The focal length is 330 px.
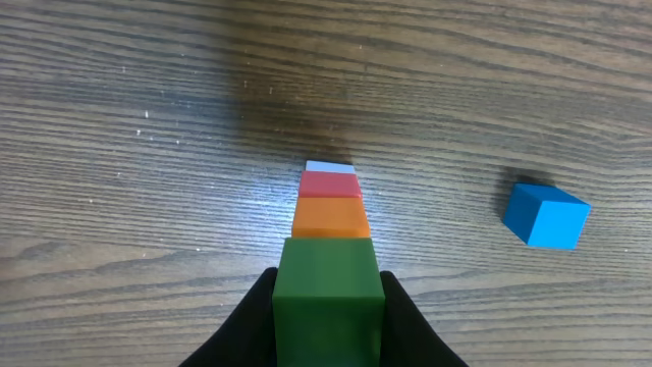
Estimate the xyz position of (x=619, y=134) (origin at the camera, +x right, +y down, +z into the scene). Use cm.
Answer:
(16.2, -2.9, 18.1)

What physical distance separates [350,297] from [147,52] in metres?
0.155

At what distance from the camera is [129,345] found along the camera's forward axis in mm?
221

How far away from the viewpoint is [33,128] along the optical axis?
17.3 cm

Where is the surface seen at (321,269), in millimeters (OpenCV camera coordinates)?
(-1, 22, 88)

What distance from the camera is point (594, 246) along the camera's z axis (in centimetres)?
20.3

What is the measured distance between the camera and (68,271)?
0.662 feet

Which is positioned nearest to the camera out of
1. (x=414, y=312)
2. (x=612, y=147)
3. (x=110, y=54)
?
(x=414, y=312)

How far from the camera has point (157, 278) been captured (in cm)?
20.5

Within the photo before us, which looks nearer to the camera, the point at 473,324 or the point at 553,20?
the point at 553,20

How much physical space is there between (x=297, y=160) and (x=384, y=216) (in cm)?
6.0

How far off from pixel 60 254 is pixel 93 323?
5.2 centimetres

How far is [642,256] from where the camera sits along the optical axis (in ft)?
0.678

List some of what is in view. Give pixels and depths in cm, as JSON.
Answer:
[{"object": "blue cube", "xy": [547, 216], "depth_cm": 16.7}, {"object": "orange cube", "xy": [331, 217], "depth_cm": 11.8}, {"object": "red cube", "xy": [330, 185], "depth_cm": 14.2}, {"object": "green cube", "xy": [328, 301], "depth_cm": 8.0}]

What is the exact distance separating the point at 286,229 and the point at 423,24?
0.425ft

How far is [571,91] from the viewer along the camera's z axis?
17.3 cm

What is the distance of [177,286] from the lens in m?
0.207

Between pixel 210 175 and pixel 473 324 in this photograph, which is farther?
pixel 473 324
